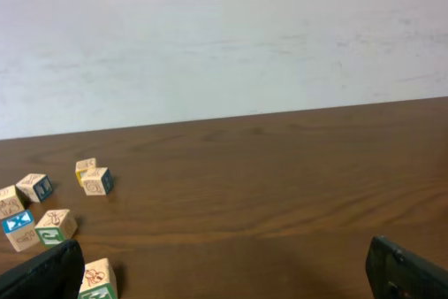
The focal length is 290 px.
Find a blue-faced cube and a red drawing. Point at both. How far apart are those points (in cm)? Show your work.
Blue-faced cube: at (18, 225), depth ~ 32.5 cm
Red drawing: at (94, 277), depth ~ 25.6 cm
Difference across the image ~ 12.1 cm
Depth difference = 32.5 - 25.6 = 6.9 cm
Distance = sqrt(difference across the image**2 + depth difference**2) = sqrt(12.1**2 + 6.9**2) = 13.9 cm
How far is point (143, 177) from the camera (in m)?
0.444
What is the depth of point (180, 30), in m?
0.519
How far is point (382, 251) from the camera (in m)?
0.087
